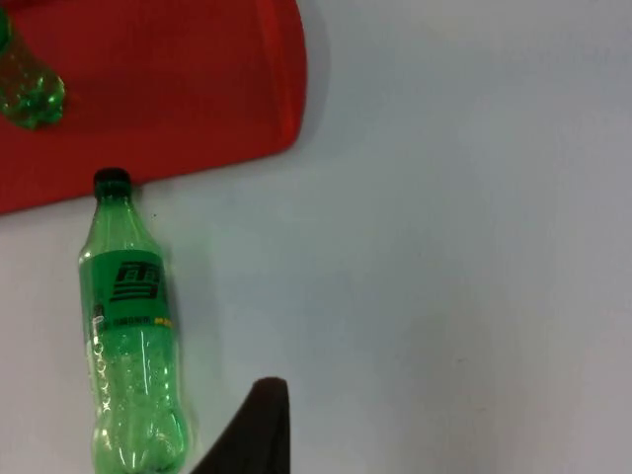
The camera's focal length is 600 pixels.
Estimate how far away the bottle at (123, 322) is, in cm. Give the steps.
True span ≈ 5.8 cm
Edges: (84, 325), (169, 319)
Span in pixels = √((169 − 84)² + (325 − 319)²) = 85 px
Distance = focal length × true span / span in pixels = 600 × 5.8 / 85 = 40.9 cm
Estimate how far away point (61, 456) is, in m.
0.444
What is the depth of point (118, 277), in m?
0.429
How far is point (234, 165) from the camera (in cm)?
52.6
